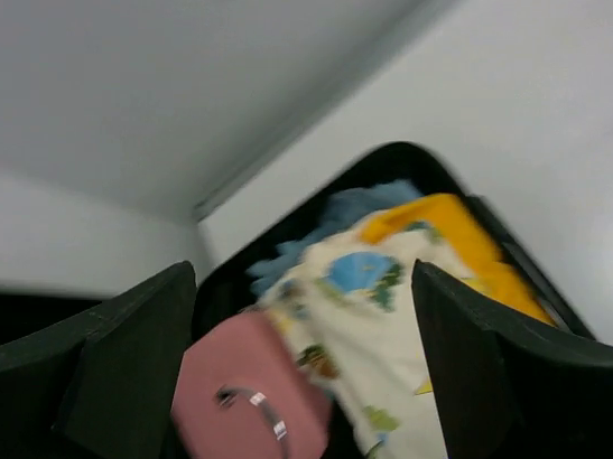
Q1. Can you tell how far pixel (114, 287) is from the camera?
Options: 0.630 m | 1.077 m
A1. 0.630 m

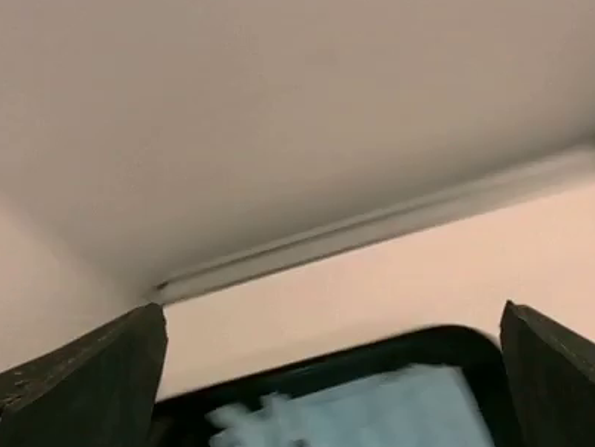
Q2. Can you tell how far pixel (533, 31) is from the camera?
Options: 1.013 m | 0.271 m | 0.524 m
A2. 0.524 m

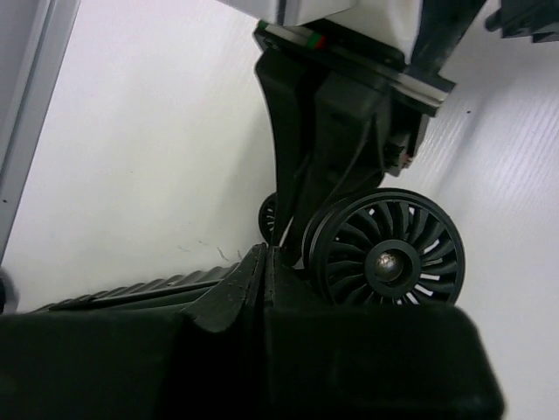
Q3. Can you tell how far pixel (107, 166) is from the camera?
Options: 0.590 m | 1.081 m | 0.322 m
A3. 0.322 m

